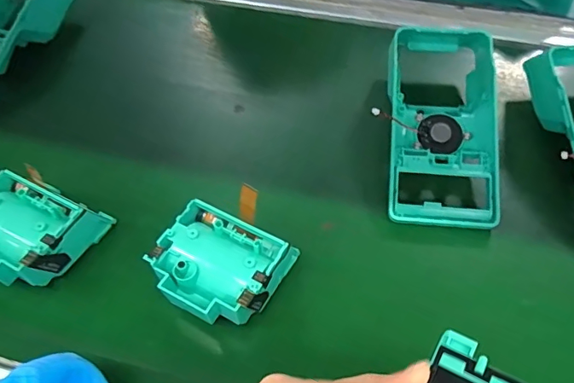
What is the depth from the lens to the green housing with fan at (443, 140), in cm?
38.3
